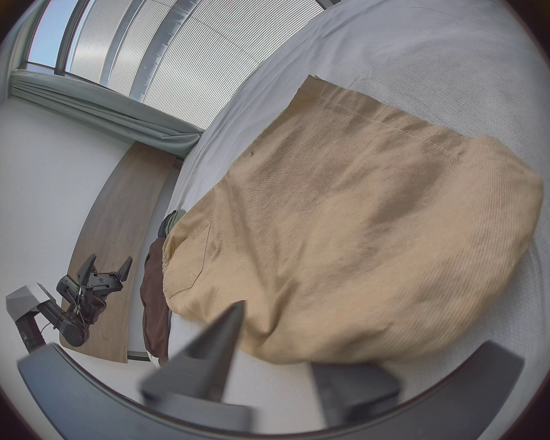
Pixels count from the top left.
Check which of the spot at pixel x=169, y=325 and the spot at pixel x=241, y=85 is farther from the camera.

The spot at pixel x=241, y=85

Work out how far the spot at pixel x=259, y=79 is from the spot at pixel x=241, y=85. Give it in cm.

About 49.7 cm

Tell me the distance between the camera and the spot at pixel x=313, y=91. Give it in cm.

About 15.5 cm

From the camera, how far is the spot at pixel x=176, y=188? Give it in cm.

About 87.0 cm

